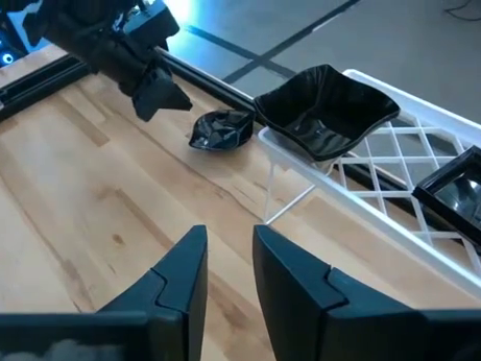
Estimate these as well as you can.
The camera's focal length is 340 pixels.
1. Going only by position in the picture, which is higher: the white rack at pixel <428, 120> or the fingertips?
The white rack at pixel <428, 120> is higher in the picture.
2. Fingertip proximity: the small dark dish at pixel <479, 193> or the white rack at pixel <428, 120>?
The answer is the small dark dish.
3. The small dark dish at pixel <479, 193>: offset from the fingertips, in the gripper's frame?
The gripper should go 7.2 inches right, 1.3 inches down and 4.9 inches forward.
